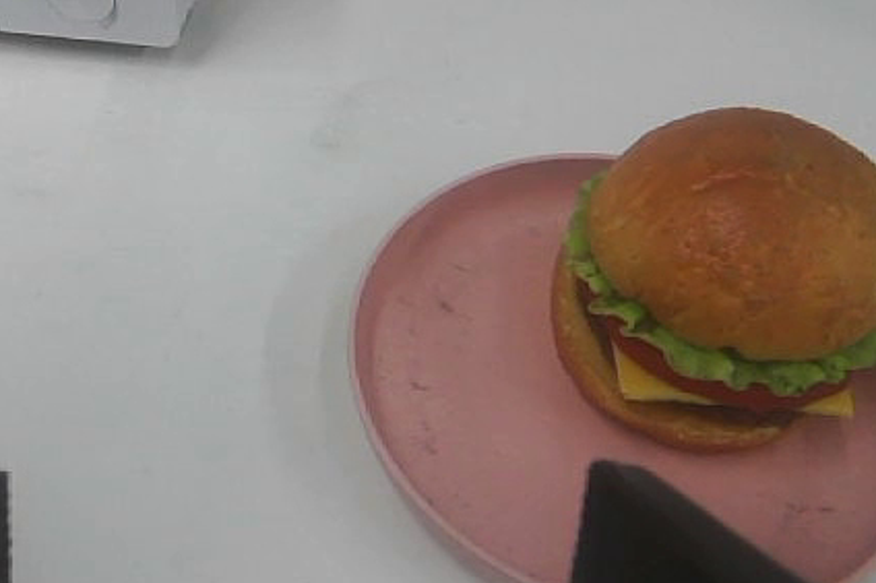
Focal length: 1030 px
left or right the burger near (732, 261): right
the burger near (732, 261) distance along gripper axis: 0.214 metres
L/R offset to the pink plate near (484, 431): 0.079 metres right
